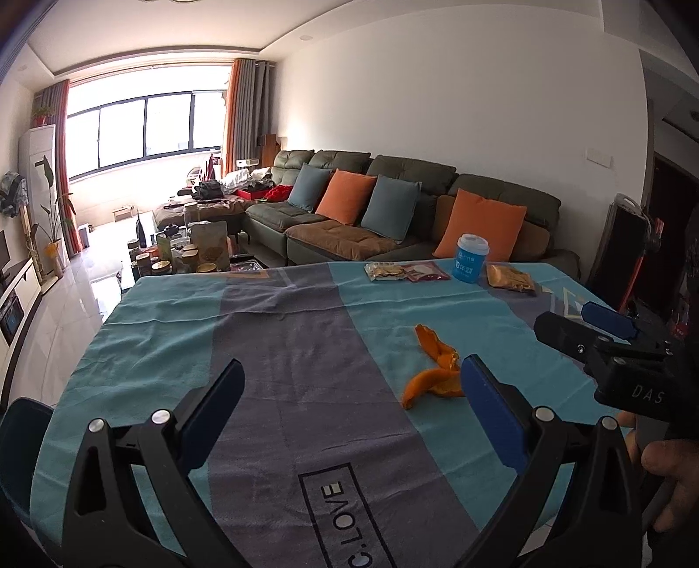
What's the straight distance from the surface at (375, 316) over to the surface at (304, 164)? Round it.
About 8 feet
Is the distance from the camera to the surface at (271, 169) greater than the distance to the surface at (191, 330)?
Yes
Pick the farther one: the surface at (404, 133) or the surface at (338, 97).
The surface at (338, 97)
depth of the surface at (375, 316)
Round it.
About 1 foot
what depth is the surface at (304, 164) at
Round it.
About 8 feet
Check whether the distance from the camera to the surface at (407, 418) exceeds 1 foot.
No
